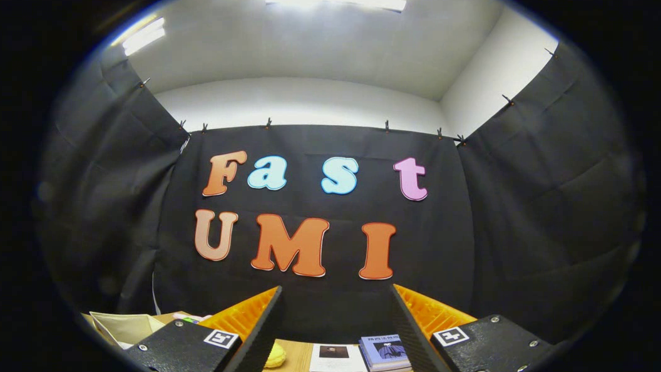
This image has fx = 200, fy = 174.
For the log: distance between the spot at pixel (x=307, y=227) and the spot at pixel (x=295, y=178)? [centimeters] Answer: 33.3 cm.
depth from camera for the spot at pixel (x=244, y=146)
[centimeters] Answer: 132.7 cm.
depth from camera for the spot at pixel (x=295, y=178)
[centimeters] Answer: 112.7 cm.
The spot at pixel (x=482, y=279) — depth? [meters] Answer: 0.744 m.
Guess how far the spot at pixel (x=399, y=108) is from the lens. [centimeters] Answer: 211.8 cm.
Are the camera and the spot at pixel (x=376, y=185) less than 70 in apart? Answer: Yep.
